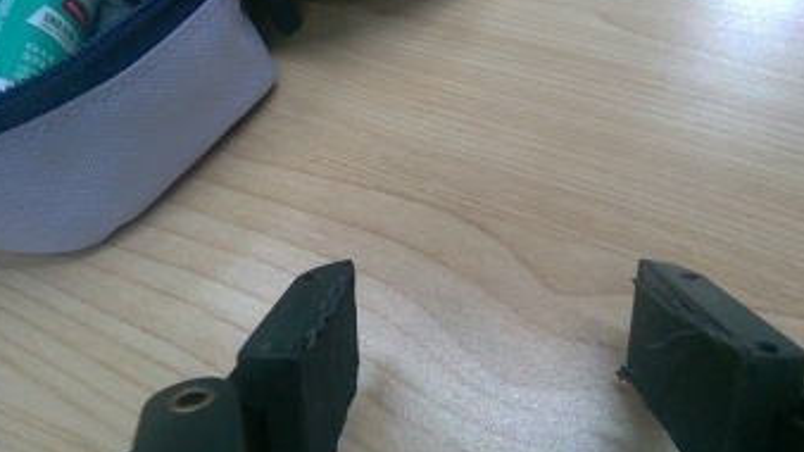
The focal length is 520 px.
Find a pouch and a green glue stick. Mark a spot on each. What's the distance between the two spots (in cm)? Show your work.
Pouch: at (72, 146), depth ≈ 12.1 cm
Green glue stick: at (36, 22), depth ≈ 15.1 cm
Difference in the image plane ≈ 5.5 cm
Depth difference = 15.1 − 12.1 = 3.0 cm
Straight-line distance = √(difference in the image plane² + depth difference²) = √(5.5² + 3.0²) = 6.3 cm
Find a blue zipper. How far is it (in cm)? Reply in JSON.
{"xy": [127, 41], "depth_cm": 11.8}
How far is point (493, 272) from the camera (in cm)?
12.6
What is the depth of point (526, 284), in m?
0.12
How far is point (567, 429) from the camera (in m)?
0.10
